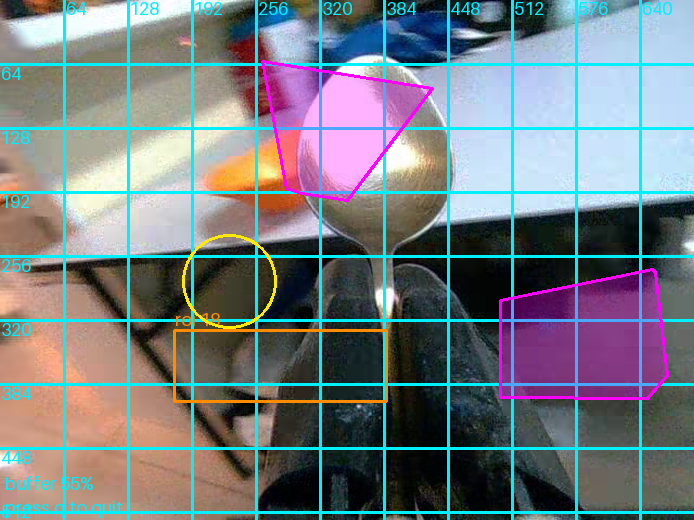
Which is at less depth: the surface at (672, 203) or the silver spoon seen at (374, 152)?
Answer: silver spoon seen at (374, 152)
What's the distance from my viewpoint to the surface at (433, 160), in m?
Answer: 0.112
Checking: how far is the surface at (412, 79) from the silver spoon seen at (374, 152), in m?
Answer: 0.022
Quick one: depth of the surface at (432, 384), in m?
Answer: 0.061
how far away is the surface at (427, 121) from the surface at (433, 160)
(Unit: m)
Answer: 0.010
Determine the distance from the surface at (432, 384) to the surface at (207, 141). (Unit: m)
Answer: 1.011
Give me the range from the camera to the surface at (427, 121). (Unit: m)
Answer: 0.113
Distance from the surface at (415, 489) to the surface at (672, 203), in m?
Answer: 0.291
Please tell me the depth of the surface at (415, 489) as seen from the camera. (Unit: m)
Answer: 0.064
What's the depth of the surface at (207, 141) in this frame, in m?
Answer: 0.979
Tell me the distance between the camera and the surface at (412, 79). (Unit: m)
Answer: 0.116
